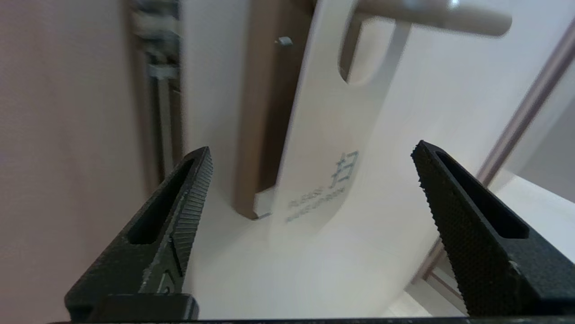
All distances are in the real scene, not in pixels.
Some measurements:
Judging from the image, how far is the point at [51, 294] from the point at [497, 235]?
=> The point at [497, 235] lies at a distance from the point at [51, 294] of about 28.8cm.
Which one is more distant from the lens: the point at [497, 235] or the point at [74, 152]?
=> Between the point at [497, 235] and the point at [74, 152], the one lying at greater depth is the point at [74, 152].
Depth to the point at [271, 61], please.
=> The z-distance from the camera to the point at [271, 61] is 15.3cm.
